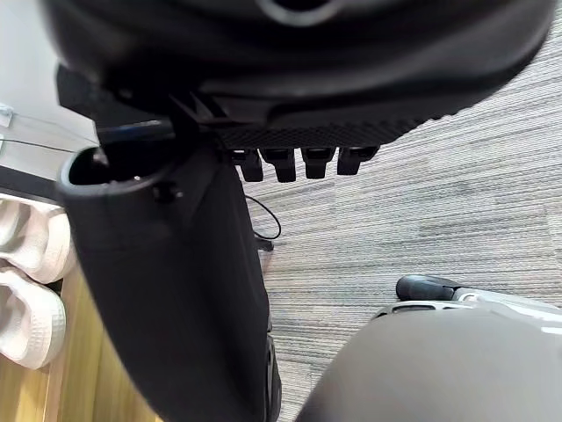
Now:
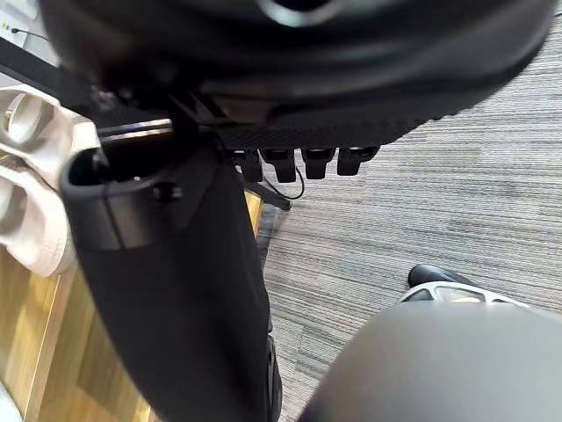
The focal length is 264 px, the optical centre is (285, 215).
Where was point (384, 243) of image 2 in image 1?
[366, 262]
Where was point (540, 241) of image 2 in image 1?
[504, 228]
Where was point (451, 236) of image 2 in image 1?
[424, 241]
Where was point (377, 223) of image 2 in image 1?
[355, 244]
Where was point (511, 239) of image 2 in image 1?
[478, 232]
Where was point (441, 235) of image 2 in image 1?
[415, 242]
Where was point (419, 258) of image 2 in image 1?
[401, 268]
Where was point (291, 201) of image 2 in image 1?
[273, 241]
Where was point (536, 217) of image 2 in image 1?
[494, 207]
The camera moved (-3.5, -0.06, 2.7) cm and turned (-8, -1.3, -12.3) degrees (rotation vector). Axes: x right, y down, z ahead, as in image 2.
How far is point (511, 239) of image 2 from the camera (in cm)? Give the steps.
In image 1: (478, 232)
Lens distortion: small
Without the rotation = (478, 232) rotated by (8, 1.3, 12.3) degrees = (481, 237)
Disparity in x = 481 - 511 = -30 px
Pixels from centre = 481 - 285 = 196 px
Depth = (focal length * move right - pixels from centre * move ahead) / disparity = (264 * (-3.5) - 196 * 2.7) / (-30) = (-924 - 529.2) / (-30) = -1453.2 / (-30) = 48.4 cm
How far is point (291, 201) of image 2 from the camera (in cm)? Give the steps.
In image 1: (273, 241)
Lens distortion: small
Without the rotation = (273, 241) rotated by (8, 1.3, 12.3) degrees = (278, 202)
Disparity in x = 278 - 291 = -13 px
Pixels from centre = 278 - 285 = -7 px
Depth = (focal length * move right - pixels from centre * move ahead) / disparity = (264 * (-3.5) - (-7) * 2.7) / (-13) = (-924 - (-18.9)) / (-13) = -905.1 / (-13) = 69.6 cm
